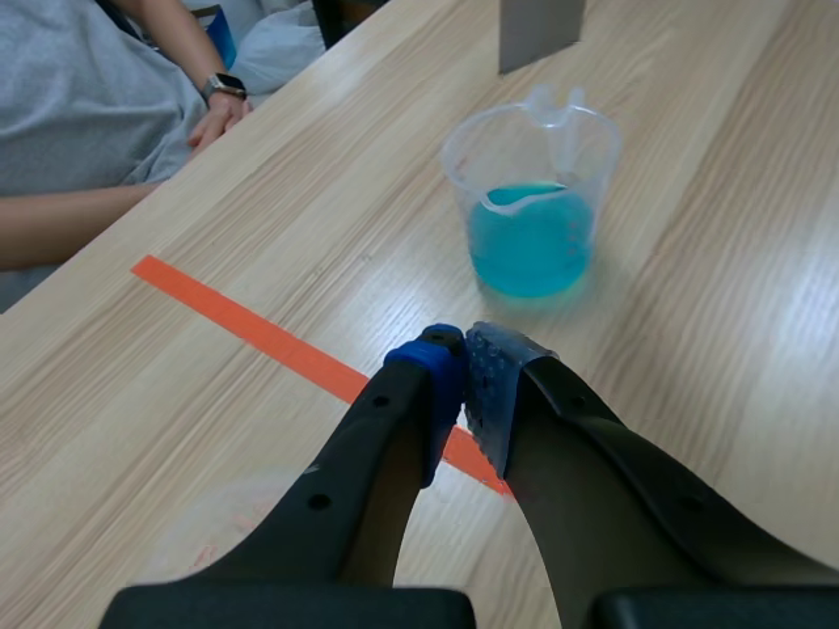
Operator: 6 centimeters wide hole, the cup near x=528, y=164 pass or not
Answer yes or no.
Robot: No.
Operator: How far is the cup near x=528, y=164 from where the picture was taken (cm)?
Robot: Depth: 32.7 centimeters.
